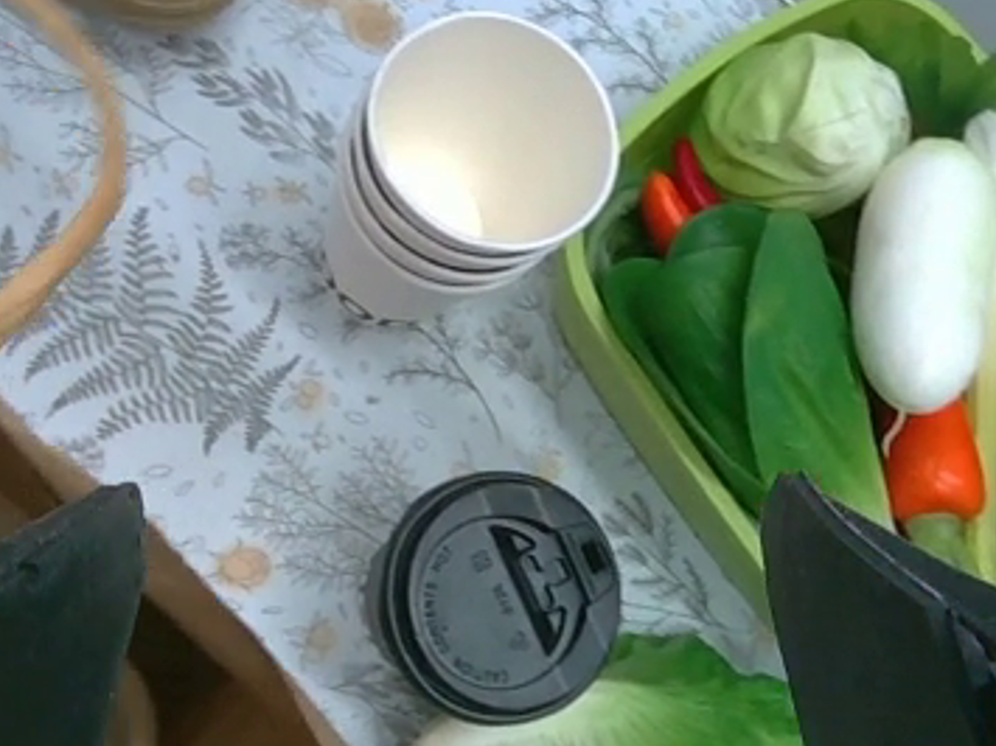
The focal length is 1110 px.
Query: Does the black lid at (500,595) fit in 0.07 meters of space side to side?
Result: no
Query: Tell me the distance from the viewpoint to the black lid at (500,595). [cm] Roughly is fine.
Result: roughly 38 centimeters
